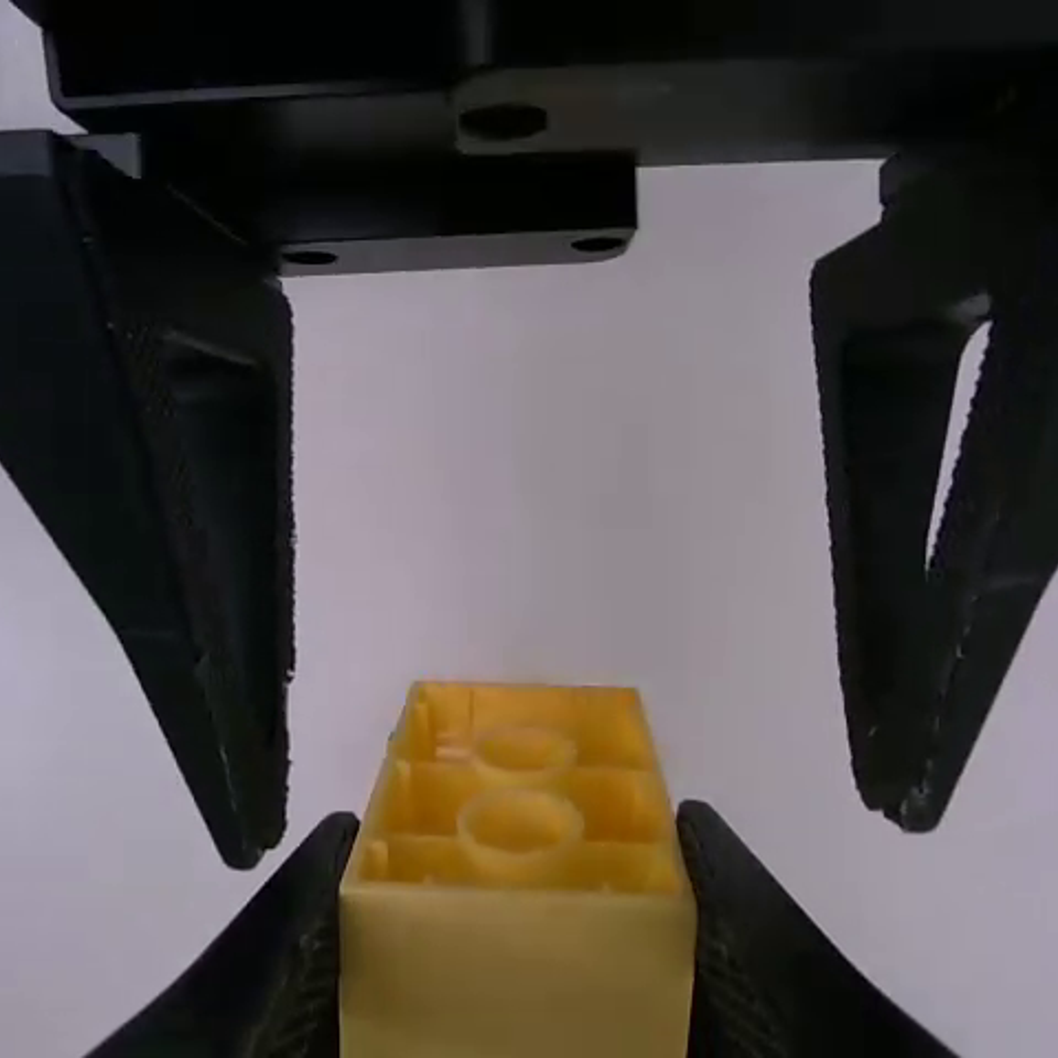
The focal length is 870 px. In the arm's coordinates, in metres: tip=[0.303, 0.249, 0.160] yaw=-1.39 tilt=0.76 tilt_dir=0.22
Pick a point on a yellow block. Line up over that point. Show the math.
Yellow block: at (516, 970)
Where the gripper would land: (520, 856)
Error right in the image ≈ 0.001 m
Error up in the image ≈ -0.008 m
Image right, in the arm's axes = (cos(yaw), sin(yaw)) = (cos(-1.39), sin(-1.39)) = (0.180, -0.984)
Image up, in the arm's axes = (-sin(yaw), cos(yaw)) = (0.984, 0.180)
Move = error right × image right + error up × image up = 0.001 × (0.180, -0.984) + (-0.008) × (0.984, 0.180) = (-0.008, -0.002) m
Target = tip + move = (0.303, 0.249) + (-0.008, -0.002) = (0.295, 0.247) m
Length of the move = √((-0.008)² + (-0.002)²) = 0.008 m
Lined up to begin with (within 0.02 m)? 0.008 < 0.02, so yes
